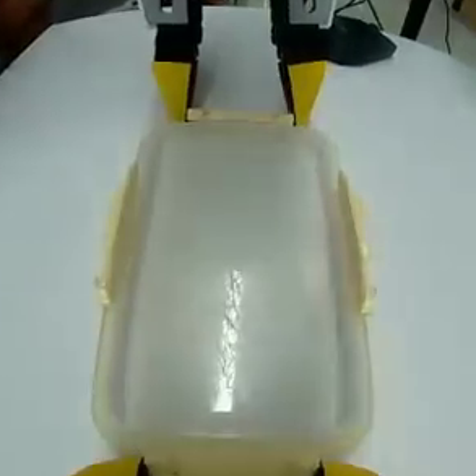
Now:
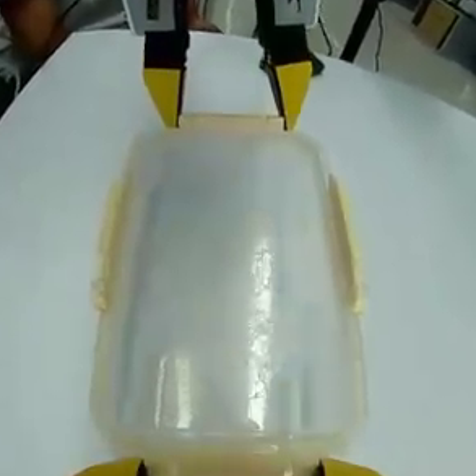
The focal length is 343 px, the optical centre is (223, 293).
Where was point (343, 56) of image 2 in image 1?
[403, 32]
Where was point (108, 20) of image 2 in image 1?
[111, 9]
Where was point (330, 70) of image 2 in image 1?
[401, 54]
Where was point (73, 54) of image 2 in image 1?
[39, 54]
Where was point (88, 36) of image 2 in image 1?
[65, 28]
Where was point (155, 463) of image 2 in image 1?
on the gripper
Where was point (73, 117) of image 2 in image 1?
[9, 155]
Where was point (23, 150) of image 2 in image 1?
out of view
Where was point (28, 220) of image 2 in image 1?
out of view
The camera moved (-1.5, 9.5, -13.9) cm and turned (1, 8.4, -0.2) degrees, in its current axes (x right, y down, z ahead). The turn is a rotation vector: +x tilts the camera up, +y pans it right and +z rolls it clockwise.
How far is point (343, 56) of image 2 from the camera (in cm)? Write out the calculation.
In image 1: (403, 32)
Lens distortion: too large to triangulate
Depth ≈ 66.3 cm
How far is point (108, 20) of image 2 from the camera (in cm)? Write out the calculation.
In image 1: (111, 9)
Lens distortion: too large to triangulate
Depth ≈ 59.3 cm
